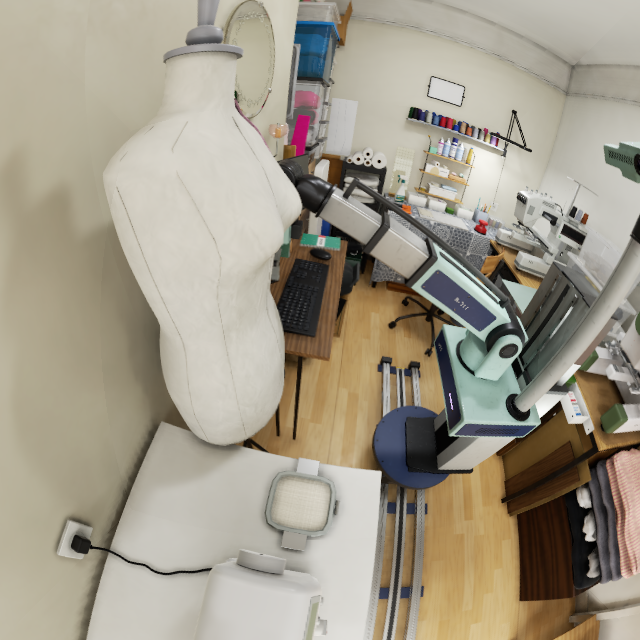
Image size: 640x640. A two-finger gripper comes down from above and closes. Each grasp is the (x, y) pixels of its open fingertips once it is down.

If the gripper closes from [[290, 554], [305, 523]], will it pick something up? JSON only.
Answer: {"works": true}

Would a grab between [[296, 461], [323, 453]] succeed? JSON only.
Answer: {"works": false, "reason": "slips"}

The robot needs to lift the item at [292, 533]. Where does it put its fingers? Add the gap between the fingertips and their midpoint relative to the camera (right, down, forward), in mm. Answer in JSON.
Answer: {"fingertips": [[322, 509], [343, 514]], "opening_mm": 48, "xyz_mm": [28, 426, 518]}

